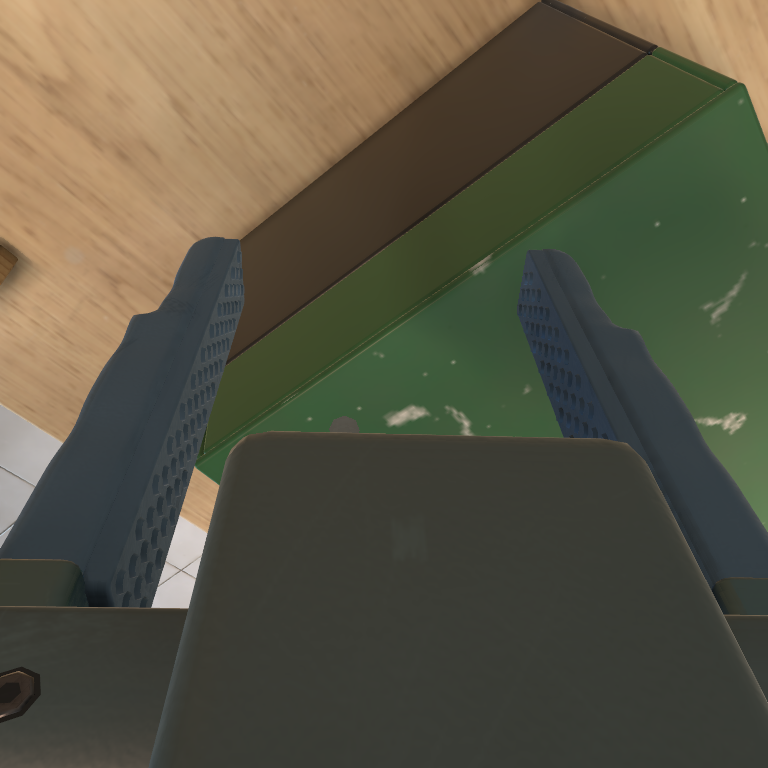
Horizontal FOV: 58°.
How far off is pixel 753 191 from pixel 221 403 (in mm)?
193

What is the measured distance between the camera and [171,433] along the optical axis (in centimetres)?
10.4

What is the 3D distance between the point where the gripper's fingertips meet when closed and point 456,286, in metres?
0.053

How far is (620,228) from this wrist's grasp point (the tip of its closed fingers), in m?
0.086

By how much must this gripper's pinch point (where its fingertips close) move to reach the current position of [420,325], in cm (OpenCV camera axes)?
(1.2, 0.7, 5.5)

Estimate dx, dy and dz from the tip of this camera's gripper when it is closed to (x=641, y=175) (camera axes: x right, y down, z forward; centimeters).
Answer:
(7.5, -3.4, 3.3)

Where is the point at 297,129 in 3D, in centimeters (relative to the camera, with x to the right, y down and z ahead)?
(-4.4, -13.0, 35.4)

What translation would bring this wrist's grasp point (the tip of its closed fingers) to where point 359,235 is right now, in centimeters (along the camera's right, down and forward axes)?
(-1.0, -3.5, 11.8)

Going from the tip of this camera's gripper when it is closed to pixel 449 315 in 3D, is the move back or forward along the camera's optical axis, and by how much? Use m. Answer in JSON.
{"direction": "forward", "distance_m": 0.054}

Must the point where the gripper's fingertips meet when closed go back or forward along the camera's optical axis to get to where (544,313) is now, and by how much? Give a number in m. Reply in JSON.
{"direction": "back", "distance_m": 0.022}

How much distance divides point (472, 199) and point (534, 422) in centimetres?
8.3

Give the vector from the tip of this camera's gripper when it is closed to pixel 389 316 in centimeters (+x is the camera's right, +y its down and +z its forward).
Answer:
(0.2, 0.4, 6.0)

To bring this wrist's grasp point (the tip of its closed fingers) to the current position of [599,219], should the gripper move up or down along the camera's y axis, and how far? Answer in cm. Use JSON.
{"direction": "up", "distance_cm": 2.3}

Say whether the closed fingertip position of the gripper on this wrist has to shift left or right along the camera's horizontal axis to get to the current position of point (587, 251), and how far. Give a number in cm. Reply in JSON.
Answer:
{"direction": "right", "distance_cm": 6.3}

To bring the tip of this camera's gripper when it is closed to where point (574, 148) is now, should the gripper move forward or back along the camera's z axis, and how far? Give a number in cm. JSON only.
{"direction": "forward", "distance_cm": 5.5}

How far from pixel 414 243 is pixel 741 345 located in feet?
0.393

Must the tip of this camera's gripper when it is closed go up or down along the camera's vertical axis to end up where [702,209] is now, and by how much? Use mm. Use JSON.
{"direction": "up", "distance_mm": 27}

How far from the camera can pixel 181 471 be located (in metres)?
0.110

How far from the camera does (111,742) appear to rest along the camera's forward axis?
53 millimetres

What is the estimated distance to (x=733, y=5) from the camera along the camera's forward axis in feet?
1.127
